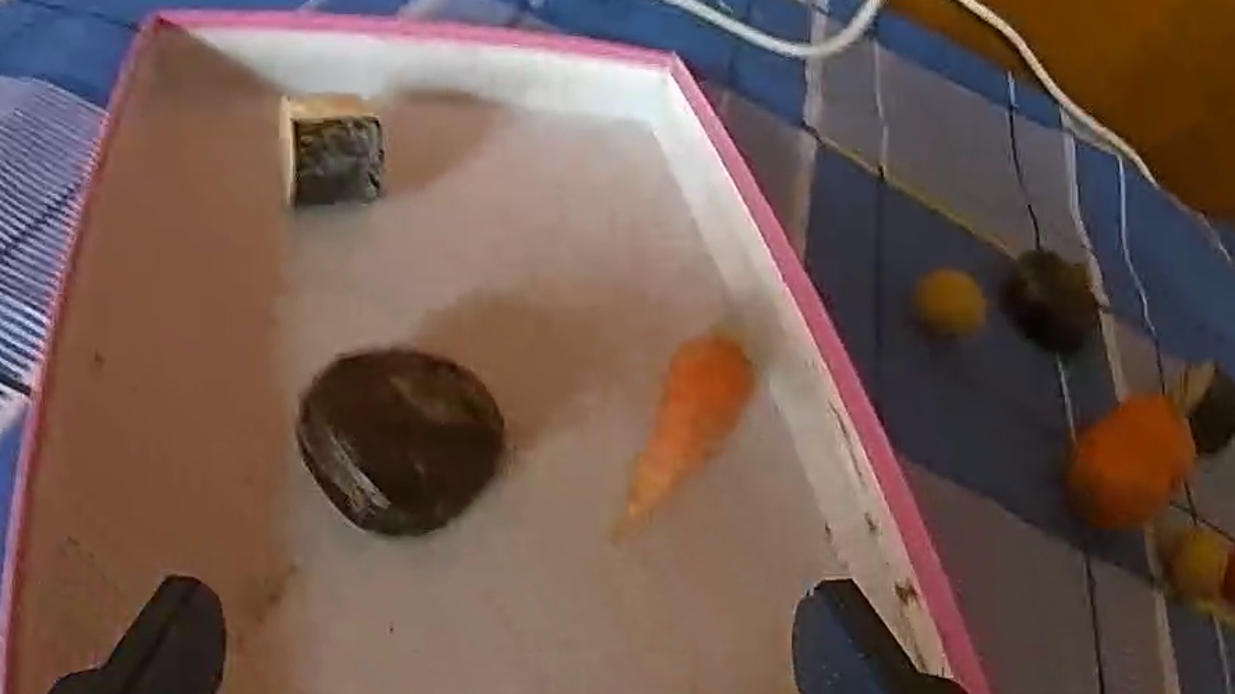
> Compared with 2 centimetres, is the dark round flattened fruit seen at (399,443) wider?
yes
> Taking the dark round flattened fruit seen at (399,443) as reference, does the small orange carrot lie to the right or left of it in the picture?
right
> Does the shallow pink-rimmed white tray seen at (796,296) need to move down or up in the image so that it reaches the small orange carrot?
down
